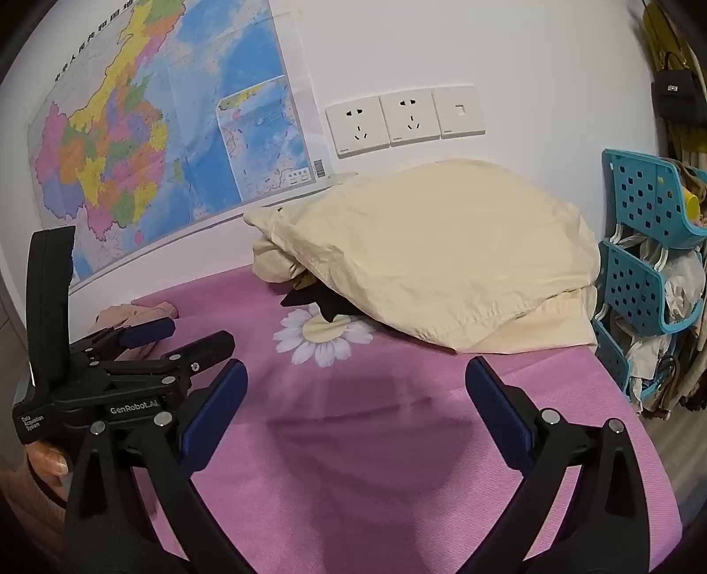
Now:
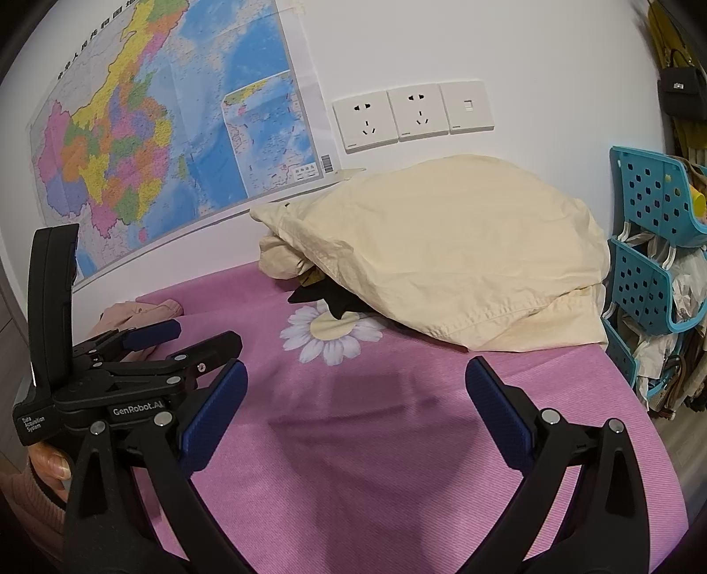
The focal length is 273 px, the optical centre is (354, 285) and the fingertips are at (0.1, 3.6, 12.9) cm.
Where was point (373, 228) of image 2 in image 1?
[364, 232]
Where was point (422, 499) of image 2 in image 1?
[411, 497]
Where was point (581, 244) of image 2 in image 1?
[571, 247]
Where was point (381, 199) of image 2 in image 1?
[371, 204]
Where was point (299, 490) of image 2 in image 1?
[291, 488]
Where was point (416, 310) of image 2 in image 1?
[406, 312]
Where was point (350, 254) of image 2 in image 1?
[341, 258]
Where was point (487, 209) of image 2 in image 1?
[476, 213]
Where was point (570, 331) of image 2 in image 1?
[558, 334]
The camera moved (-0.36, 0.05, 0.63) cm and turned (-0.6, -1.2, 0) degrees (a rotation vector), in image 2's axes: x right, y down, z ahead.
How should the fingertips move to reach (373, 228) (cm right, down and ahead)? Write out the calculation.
Match in image 1: (364, 232)
Lens distortion: small
Without the rotation = (364, 232) rotated by (0.6, 1.2, 0) degrees = (370, 229)
Parallax in x = 370 − 373 = -3 px, too small to triangulate
Depth by eye ≈ 28.1 cm
Right of the camera = (x − centre x) × depth ÷ focal length = (373 − 354) × 28.1 ÷ 273 = 2.0 cm
Down from the camera = (y − centre y) × depth ÷ focal length = (228 − 285) × 28.1 ÷ 273 = -5.9 cm
From the fingertips = (right, down, depth) − fingertips = (2.0, -5.9, 28.1) − (0.1, 3.6, 12.9) = (1.9, -9.5, 15.2) cm
Between the fingers? no
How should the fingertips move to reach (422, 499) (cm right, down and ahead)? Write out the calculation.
Match in image 1: (411, 497)
Lens distortion: too large to triangulate
Depth by eye ≈ 13.7 cm
Right of the camera ≈ 4.6 cm
Down from the camera ≈ 14.4 cm
From the fingertips = (right, down, depth) − fingertips = (4.6, 14.4, 13.7) − (0.1, 3.6, 12.9) = (4.5, 10.8, 0.8) cm
Between the fingers? no
